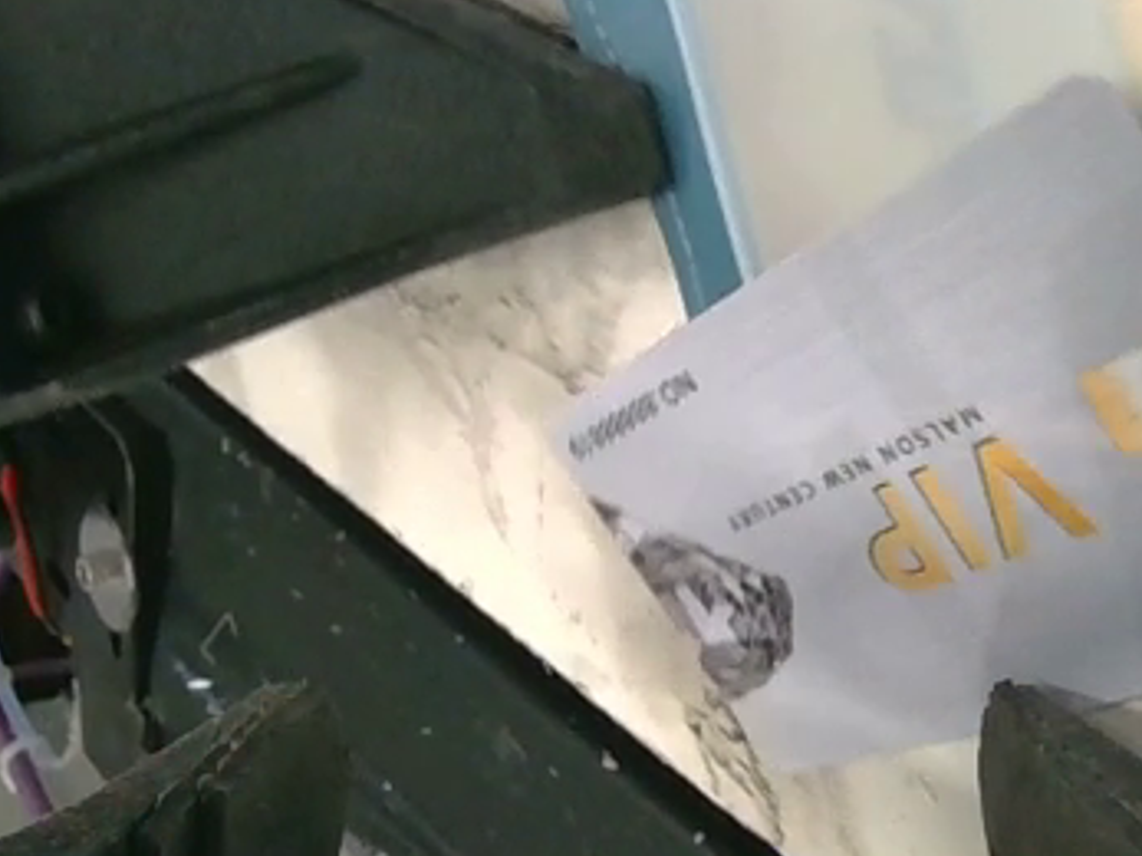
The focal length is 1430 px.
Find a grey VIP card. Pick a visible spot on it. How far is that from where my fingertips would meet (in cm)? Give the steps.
Where the fingertips would meet: at (659, 720), depth: about 14.9 cm
Grey VIP card: at (959, 472), depth: about 14.8 cm
Ahead = object depth - fingertip depth = 14.8 - 14.9 = -0.1 cm
Right of the fingertips: about 3.1 cm
Down from the fingertips: about -2.6 cm
Straight-line distance = sqrt(ahead^2 + right^2 + down^2) = sqrt((-0.1)^2 + 3.1^2 + (-2.6)^2) = 4.0 cm
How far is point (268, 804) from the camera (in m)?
0.124
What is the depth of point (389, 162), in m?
0.161
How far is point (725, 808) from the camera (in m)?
0.192
